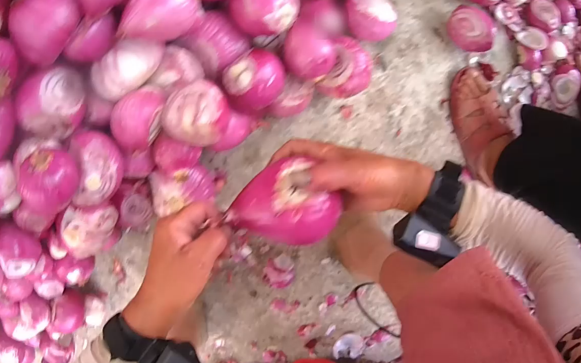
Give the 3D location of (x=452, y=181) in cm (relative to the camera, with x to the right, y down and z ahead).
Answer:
(15.8, -0.3, 27.6)

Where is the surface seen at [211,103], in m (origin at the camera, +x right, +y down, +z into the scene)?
(-0.081, -0.081, 0.307)

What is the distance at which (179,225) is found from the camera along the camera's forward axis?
26.1 cm

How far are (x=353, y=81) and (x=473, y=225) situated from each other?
0.242 metres

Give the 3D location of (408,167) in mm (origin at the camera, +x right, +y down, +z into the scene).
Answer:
(111, -15, 281)

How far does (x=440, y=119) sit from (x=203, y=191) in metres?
0.408

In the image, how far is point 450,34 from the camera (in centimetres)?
43.7

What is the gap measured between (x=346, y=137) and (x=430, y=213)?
23.5cm

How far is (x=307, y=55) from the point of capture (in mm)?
349

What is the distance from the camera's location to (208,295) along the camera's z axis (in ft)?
1.708

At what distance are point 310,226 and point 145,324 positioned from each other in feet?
0.561

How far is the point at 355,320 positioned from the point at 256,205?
422 millimetres

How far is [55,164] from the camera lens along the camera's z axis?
0.854 ft

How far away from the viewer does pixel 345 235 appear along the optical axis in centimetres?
45.5

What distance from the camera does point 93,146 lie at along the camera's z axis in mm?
291

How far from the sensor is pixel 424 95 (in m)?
0.485

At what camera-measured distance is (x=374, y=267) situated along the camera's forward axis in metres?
0.429

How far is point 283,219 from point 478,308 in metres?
0.177
